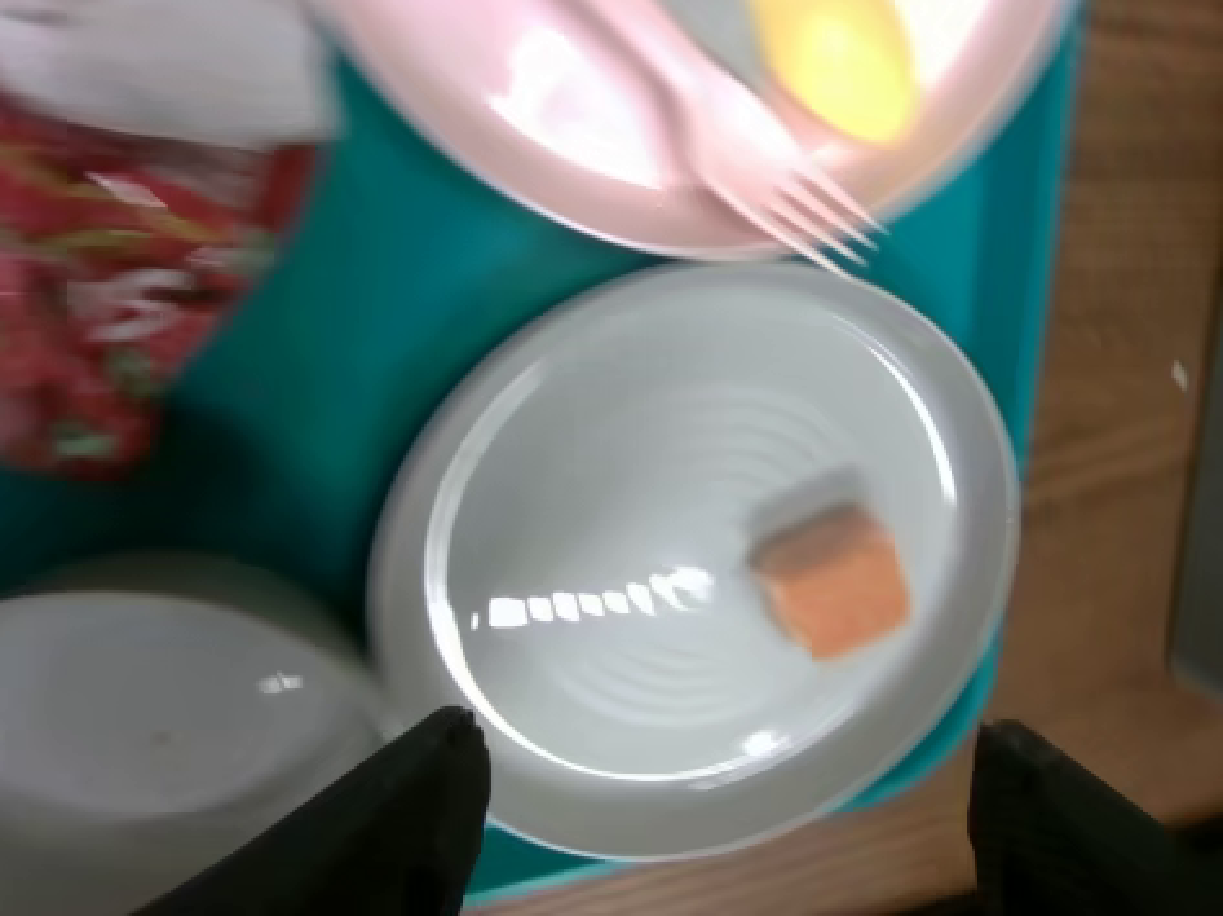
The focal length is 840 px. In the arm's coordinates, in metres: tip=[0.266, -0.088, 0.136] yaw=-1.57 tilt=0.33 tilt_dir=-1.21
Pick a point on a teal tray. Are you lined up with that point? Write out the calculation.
Teal tray: pixel (422, 267)
Where the gripper would land: (566, 409)
Error right in the picture ≈ -0.032 m
Error up in the picture ≈ 0.038 m
Picture right, in the arm's axes = (cos(yaw), sin(yaw)) = (cos(-1.57), sin(-1.57)) = (0.001, -1.000)
Picture up, in the arm's axes = (-sin(yaw), cos(yaw)) = (1.000, 0.001)
Move = error right × picture right + error up × picture up = -0.032 × (0.001, -1.000) + 0.038 × (1.000, 0.001) = (0.038, 0.032) m
Target = tip + move = (0.266, -0.088) + (0.038, 0.032) = (0.304, -0.056) m
Distance to move = √(0.038² + 0.032²) = 0.050 m
Lined up (within 0.02 m)? 0.050 ≥ 0.02, so no
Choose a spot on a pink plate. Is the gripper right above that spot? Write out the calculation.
Pink plate: pixel (497, 71)
Where the gripper would land: (566, 409)
Error right in the picture ≈ -0.012 m
Error up in the picture ≈ 0.080 m
Picture right, in the arm's axes = (cos(yaw), sin(yaw)) = (cos(-1.57), sin(-1.57)) = (0.001, -1.000)
Picture up, in the arm's axes = (-sin(yaw), cos(yaw)) = (1.000, 0.001)
Move = error right × picture right + error up × picture up = -0.012 × (0.001, -1.000) + 0.080 × (1.000, 0.001) = (0.080, 0.012) m
Target = tip + move = (0.266, -0.088) + (0.080, 0.012) = (0.346, -0.076) m
Distance to move = √(0.080² + 0.012²) = 0.081 m
Lined up (within 0.02 m)? 0.081 ≥ 0.02, so no
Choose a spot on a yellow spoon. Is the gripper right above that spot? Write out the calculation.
Yellow spoon: pixel (828, 24)
Where the gripper would land: (566, 409)
Error right in the picture ≈ 0.066 m
Error up in the picture ≈ 0.094 m
Picture right, in the arm's axes = (cos(yaw), sin(yaw)) = (cos(-1.57), sin(-1.57)) = (0.001, -1.000)
Picture up, in the arm's axes = (-sin(yaw), cos(yaw)) = (1.000, 0.001)
Move = error right × picture right + error up × picture up = 0.066 × (0.001, -1.000) + 0.094 × (1.000, 0.001) = (0.094, -0.066) m
Target = tip + move = (0.266, -0.088) + (0.094, -0.066) = (0.360, -0.154) m
Distance to move = √(0.094² + (-0.066)²) = 0.115 m
Lined up (within 0.02 m)? 0.115 ≥ 0.02, so no
